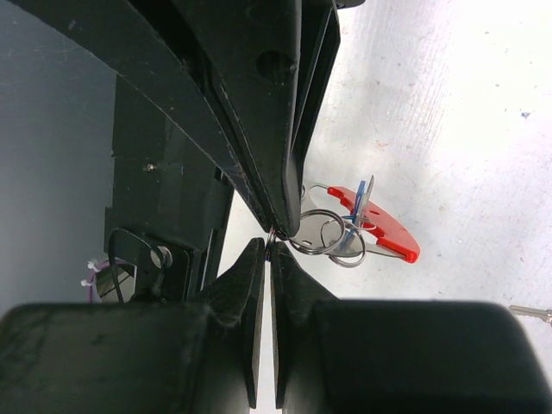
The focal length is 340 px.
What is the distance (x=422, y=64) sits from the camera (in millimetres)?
271

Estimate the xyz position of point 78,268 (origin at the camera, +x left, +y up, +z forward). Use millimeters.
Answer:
(269, -87, 465)

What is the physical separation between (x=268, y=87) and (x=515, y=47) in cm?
26.8

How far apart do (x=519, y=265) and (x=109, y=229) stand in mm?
441

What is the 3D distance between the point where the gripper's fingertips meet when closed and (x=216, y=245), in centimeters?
24.7

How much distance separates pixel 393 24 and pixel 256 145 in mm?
243

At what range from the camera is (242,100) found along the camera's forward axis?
7.6 centimetres

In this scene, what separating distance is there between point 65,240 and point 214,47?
48.4 cm

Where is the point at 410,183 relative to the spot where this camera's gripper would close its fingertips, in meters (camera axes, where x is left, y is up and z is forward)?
(-0.123, 0.039, 0.149)

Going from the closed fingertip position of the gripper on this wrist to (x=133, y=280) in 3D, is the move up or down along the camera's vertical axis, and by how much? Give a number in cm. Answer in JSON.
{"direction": "down", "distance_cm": 7.7}

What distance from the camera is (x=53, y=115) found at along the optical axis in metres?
0.405

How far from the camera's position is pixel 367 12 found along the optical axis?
0.273 metres

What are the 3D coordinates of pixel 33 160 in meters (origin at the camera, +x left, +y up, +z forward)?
(0.313, 0.059, 0.437)

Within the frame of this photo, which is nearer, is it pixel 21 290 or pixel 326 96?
pixel 326 96

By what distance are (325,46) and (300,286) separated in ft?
0.266

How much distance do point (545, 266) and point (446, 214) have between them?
0.293ft

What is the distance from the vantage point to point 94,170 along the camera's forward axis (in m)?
0.408

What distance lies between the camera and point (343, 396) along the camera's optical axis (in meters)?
0.029

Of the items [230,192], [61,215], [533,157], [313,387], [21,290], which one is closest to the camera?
[313,387]

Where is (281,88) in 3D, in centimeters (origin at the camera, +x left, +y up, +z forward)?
(-0.2, 2.5, 7.3)

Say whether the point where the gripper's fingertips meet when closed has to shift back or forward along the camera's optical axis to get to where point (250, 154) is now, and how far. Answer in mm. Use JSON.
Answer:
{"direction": "back", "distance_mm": 54}

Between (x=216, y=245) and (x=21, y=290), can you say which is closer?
(x=216, y=245)

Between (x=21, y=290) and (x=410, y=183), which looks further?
(x=21, y=290)

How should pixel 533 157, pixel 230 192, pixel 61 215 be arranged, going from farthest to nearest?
1. pixel 61 215
2. pixel 230 192
3. pixel 533 157

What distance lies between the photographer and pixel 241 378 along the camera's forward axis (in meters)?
0.060

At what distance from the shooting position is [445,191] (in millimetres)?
291

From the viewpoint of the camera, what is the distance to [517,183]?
0.893ft
